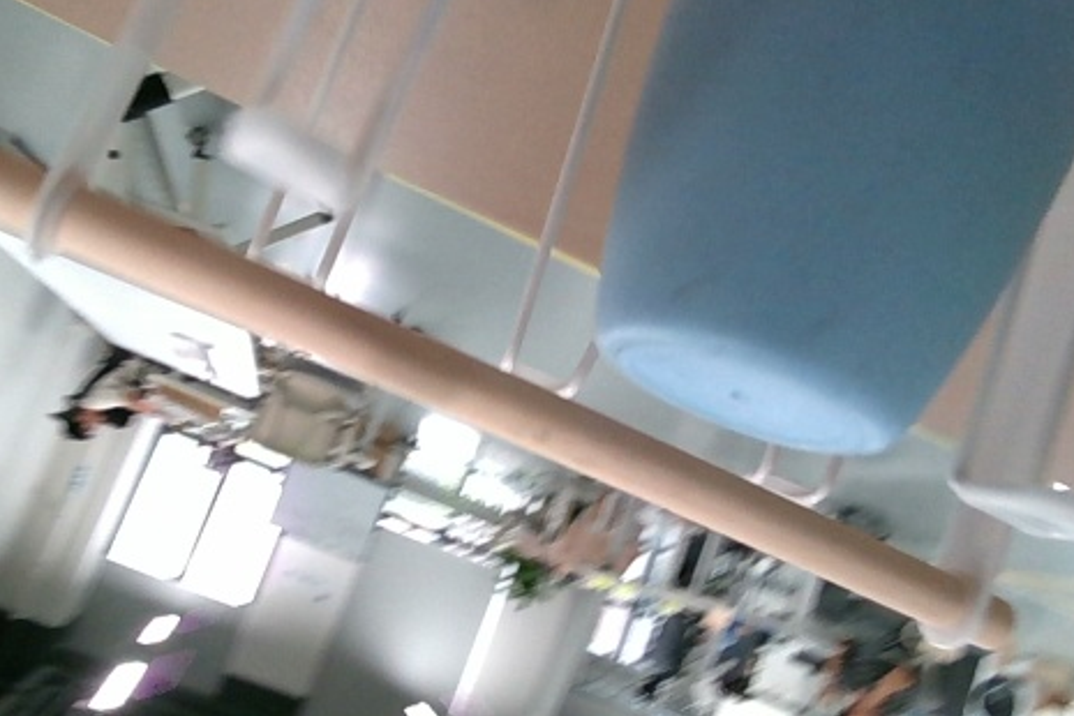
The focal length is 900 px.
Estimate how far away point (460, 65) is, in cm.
40.5
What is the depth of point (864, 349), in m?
0.138
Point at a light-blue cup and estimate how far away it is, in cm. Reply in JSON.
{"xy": [871, 146], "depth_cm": 13.5}
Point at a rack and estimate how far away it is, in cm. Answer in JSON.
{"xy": [578, 146], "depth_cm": 24.1}
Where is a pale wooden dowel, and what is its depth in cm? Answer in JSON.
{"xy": [481, 407], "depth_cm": 18.9}
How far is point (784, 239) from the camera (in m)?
0.139
